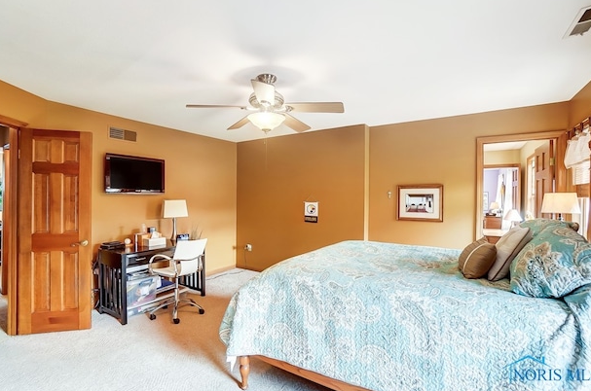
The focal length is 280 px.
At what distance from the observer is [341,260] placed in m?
2.32

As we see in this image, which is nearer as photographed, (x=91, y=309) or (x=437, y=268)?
(x=437, y=268)

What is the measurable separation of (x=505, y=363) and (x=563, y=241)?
0.74m

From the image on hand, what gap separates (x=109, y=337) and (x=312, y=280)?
231cm

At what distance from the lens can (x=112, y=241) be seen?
3656 mm

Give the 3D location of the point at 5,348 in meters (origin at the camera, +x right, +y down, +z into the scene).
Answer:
(-2.62, 1.39, 2.57)

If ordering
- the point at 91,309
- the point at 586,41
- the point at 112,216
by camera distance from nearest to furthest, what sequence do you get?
the point at 586,41
the point at 91,309
the point at 112,216

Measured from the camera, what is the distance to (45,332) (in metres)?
2.89

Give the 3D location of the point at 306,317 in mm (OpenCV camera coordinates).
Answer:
(73, 803, 1825)

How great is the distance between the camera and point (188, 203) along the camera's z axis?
4.61m

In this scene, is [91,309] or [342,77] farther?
[91,309]

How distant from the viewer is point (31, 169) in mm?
2863

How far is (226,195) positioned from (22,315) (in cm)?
308

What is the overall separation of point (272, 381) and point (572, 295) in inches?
76.7

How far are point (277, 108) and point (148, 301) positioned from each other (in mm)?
2797

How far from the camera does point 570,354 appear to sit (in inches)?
47.9

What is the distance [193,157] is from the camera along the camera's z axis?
4.70 meters

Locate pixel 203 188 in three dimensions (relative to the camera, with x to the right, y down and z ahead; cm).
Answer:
(-159, -13, 487)

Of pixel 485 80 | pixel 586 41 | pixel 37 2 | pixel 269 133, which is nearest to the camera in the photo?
pixel 37 2

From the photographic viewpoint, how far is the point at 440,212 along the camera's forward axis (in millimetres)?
3698

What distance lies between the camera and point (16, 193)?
2.84 meters

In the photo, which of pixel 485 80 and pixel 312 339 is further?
pixel 485 80

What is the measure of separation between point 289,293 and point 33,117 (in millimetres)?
3273
